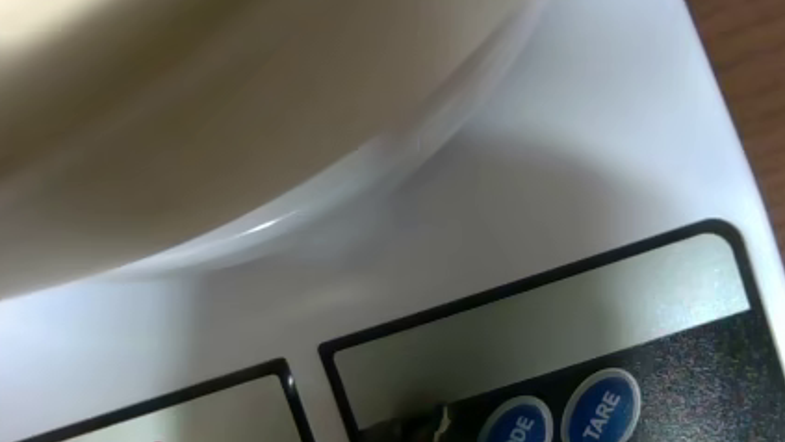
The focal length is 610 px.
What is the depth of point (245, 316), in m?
0.095
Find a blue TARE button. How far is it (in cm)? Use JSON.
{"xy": [600, 416], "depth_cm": 9.3}
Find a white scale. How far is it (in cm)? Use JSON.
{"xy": [559, 264], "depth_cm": 9.3}
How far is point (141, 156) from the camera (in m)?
0.104
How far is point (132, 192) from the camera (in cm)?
10.4
